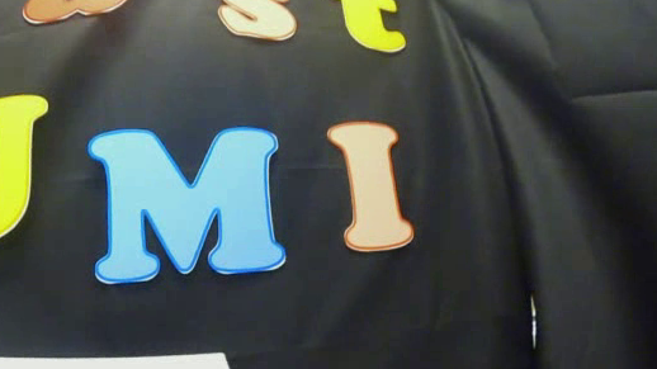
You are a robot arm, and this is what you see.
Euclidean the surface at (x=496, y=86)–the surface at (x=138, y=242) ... 915 mm.
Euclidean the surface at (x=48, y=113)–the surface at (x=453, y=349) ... 1000 mm.
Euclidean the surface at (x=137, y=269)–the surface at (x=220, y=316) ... 172 mm.
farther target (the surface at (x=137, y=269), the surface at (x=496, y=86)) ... The surface at (x=496, y=86).
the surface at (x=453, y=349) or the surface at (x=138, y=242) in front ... The surface at (x=138, y=242).
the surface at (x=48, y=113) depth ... 594 mm.
